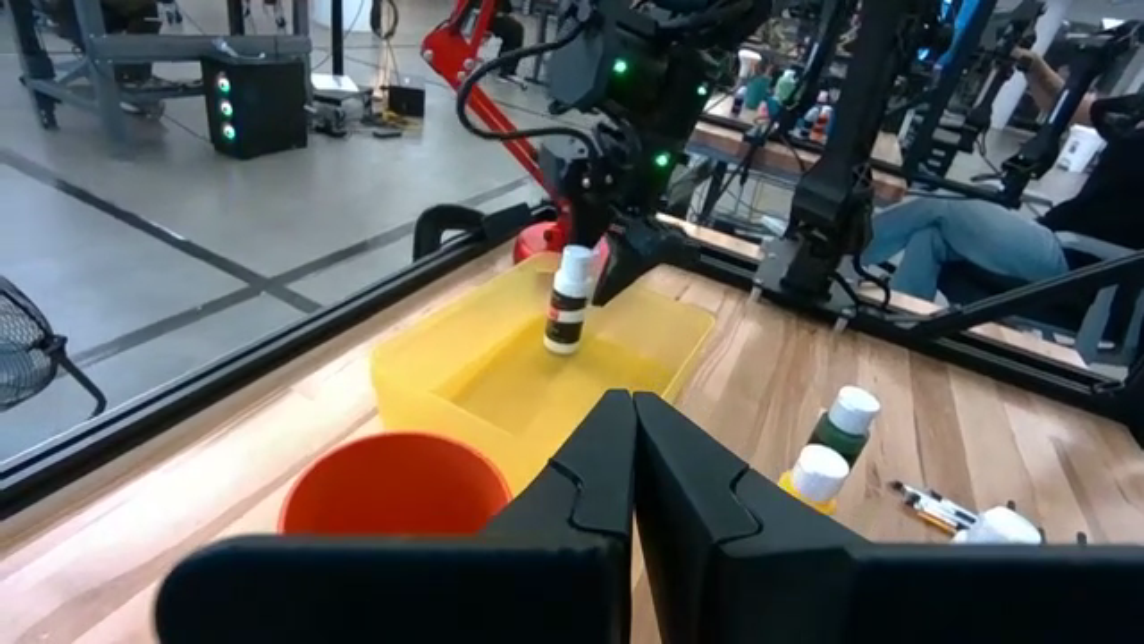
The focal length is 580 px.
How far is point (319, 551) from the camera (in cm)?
3.5
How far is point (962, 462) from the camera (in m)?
0.52
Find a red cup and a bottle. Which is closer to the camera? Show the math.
Red cup: pixel (403, 483), depth ≈ 26.5 cm
Bottle: pixel (574, 274), depth ≈ 50.3 cm
Comparison: 26.5 < 50.3
Closer to the camera: red cup
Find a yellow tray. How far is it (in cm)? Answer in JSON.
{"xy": [474, 385], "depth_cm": 48.8}
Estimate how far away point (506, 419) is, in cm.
45.7
